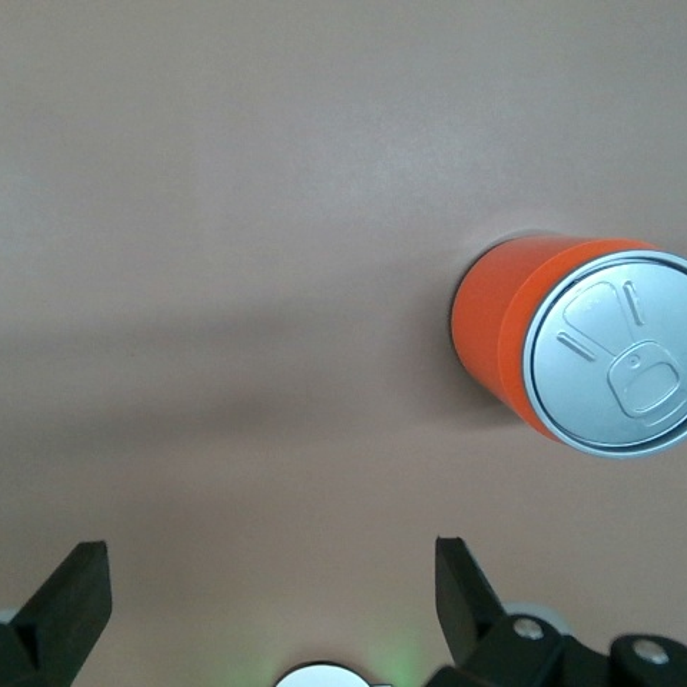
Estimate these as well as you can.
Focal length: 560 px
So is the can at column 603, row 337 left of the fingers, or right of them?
right
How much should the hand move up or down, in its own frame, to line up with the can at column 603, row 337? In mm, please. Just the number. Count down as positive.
-36
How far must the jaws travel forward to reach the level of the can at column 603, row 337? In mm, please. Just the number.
262
